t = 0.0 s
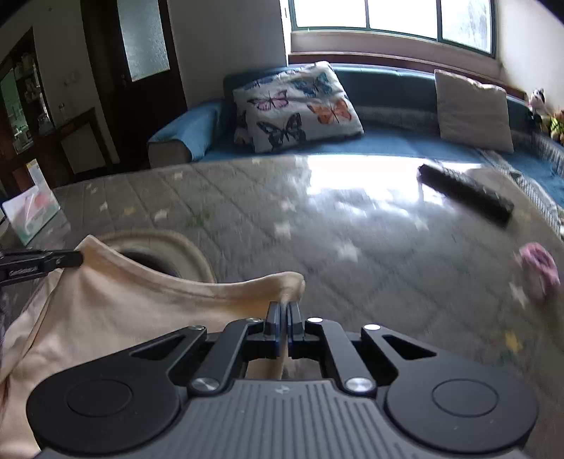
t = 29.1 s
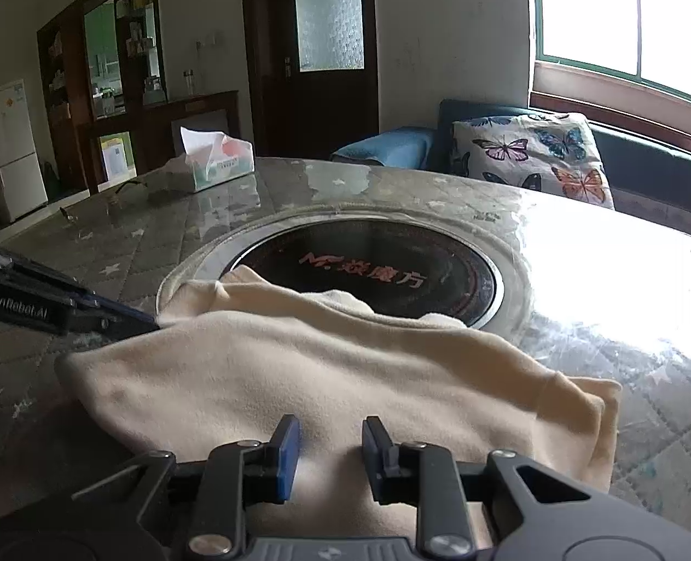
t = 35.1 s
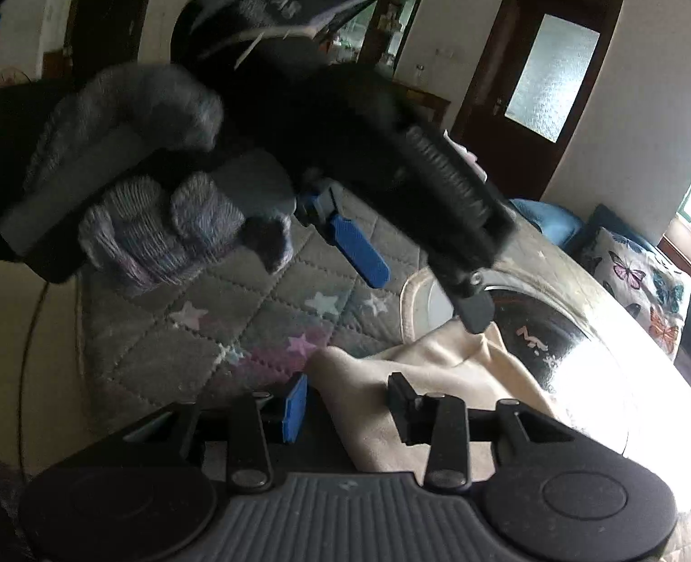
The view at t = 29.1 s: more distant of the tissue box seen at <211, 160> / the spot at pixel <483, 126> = spot at pixel <483, 126>
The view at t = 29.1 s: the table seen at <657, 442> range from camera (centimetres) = 16.7
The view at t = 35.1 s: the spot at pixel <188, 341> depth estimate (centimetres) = 18.9
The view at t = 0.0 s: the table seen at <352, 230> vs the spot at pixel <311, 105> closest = table seen at <352, 230>
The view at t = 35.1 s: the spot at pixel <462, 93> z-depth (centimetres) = 214.8
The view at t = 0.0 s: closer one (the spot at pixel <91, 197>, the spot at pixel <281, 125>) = spot at pixel <91, 197>
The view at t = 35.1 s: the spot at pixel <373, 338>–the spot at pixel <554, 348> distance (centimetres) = 20.9
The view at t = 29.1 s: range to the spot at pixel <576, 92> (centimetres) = 199.4
